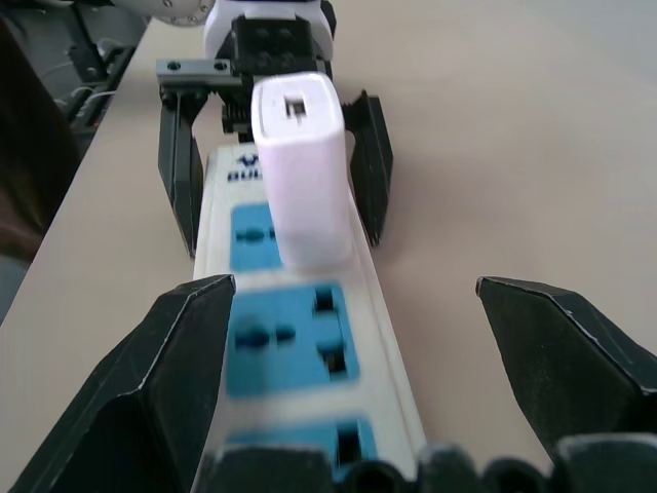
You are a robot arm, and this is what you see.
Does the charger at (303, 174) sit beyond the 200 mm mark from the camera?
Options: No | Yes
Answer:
No
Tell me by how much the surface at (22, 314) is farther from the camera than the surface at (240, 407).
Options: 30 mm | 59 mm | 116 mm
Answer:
59 mm
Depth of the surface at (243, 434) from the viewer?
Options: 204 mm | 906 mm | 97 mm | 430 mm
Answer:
97 mm
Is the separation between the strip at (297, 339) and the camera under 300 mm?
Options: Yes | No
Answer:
Yes
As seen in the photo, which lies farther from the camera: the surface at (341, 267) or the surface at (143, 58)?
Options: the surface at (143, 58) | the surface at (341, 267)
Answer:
the surface at (143, 58)
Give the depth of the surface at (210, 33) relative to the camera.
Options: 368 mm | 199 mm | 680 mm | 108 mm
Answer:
199 mm
